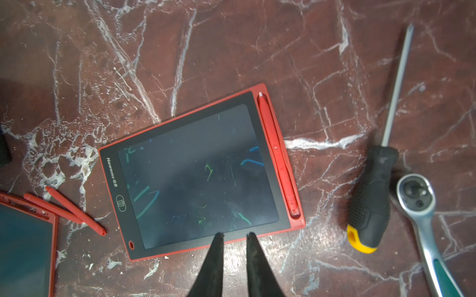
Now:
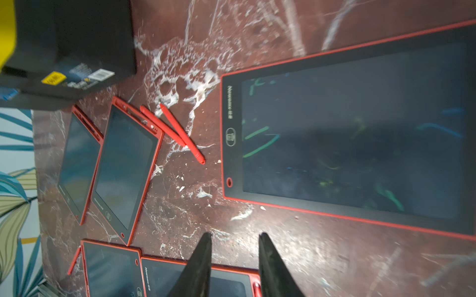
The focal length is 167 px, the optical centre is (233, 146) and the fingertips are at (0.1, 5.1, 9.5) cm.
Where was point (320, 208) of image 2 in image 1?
[205, 241]
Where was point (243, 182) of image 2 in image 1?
[142, 241]
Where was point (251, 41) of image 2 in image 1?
[117, 115]
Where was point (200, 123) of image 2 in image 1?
[92, 196]
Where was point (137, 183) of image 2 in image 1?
[40, 277]
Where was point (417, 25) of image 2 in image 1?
[221, 93]
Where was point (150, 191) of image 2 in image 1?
[58, 282]
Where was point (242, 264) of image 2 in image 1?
out of view
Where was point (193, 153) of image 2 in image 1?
[92, 227]
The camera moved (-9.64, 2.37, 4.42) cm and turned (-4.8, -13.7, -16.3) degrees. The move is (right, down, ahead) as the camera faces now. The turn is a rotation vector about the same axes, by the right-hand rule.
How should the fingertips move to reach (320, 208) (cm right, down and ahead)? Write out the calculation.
Match in image 1: (205, 241)
Lens distortion: small
With the camera's turn undone = (205, 241) rotated by (4.8, 13.7, 16.3) degrees = (223, 216)
Parallax in x = 223 − 320 = -97 px
Pixels from centre = 223 − 233 = -10 px
Depth = (focal length × move right − pixels from centre × move ahead) / parallax = (167 × (-9.64) − (-10) × 4.42) / (-97) = (-1609.88 − (-44.2)) / (-97) = -1565.68 / (-97) = 16.1 cm
Right of the camera ≈ 8.3 cm
Down from the camera ≈ 5.6 cm
Offset = (right, down, depth) − fingertips = (8.3, 5.6, 16.1) − (0.1, 5.1, 9.5) = (8.2, 0.5, 6.6) cm
Would closing now pinch that exact spot? no
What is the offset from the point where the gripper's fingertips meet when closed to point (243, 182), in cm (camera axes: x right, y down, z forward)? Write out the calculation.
Match in image 1: (142, 241)
Lens distortion: small
With the camera's turn undone = (142, 241) rotated by (4.8, 13.7, 16.3) degrees = (173, 195)
Parallax in x = 173 − 243 = -70 px
Pixels from centre = 173 − 233 = -60 px
Depth = (focal length × move right − pixels from centre × move ahead) / parallax = (167 × (-9.64) − (-60) × 4.42) / (-70) = (-1609.88 − (-265.2)) / (-70) = -1344.68 / (-70) = 19.2 cm
Right of the camera ≈ 1.1 cm
Down from the camera ≈ 3.8 cm
Offset = (right, down, depth) − fingertips = (1.1, 3.8, 19.2) − (0.1, 5.1, 9.5) = (1.0, -1.3, 9.7) cm
Would closing now pinch that exact spot? no
